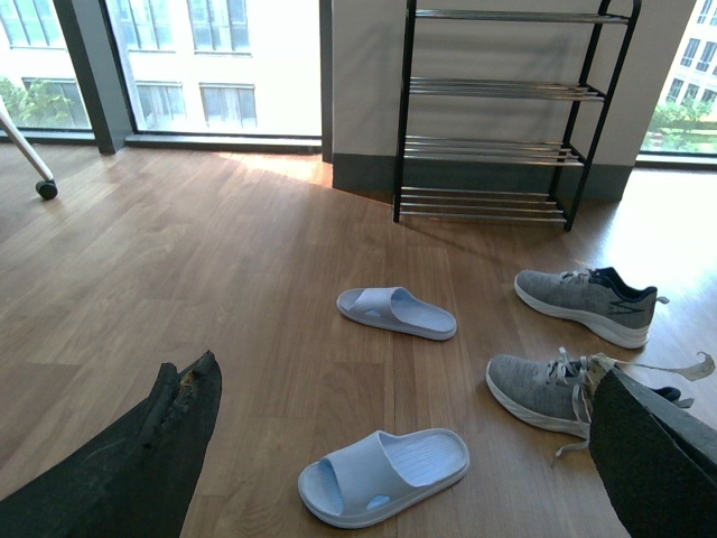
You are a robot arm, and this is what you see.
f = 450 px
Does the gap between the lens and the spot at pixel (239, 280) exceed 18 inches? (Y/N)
Y.
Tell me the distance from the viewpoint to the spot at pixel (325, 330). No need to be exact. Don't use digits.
Thirty-four inches.
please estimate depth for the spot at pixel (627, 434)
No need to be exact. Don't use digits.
Three inches.
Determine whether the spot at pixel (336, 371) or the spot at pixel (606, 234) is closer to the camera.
The spot at pixel (336, 371).
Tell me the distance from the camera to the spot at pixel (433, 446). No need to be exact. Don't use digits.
Twenty-five inches.
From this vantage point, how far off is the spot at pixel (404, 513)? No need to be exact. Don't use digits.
Twenty-two inches.
